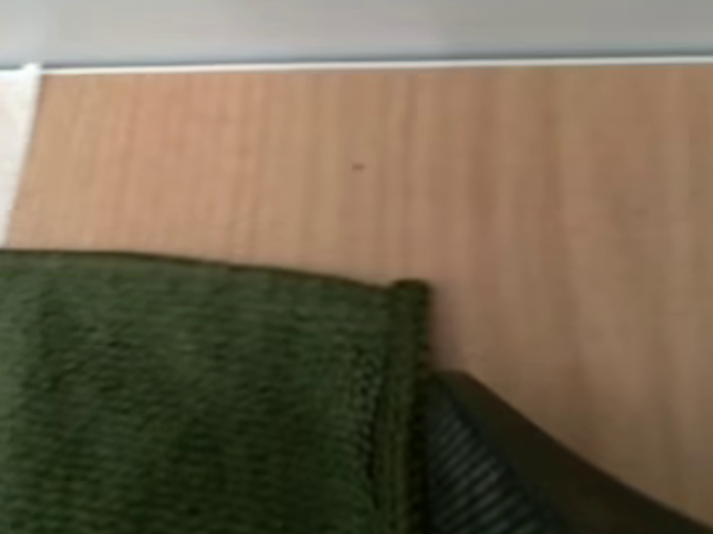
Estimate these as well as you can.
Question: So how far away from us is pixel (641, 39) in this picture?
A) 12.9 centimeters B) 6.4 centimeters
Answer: A

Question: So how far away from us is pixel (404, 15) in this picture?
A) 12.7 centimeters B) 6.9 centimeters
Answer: A

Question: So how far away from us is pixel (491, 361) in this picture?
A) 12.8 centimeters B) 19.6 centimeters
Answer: A

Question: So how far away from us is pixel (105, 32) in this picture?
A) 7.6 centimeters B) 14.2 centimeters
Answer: B

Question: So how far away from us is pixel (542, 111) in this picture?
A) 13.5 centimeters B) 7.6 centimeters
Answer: A

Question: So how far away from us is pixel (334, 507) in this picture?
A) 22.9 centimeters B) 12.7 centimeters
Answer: B

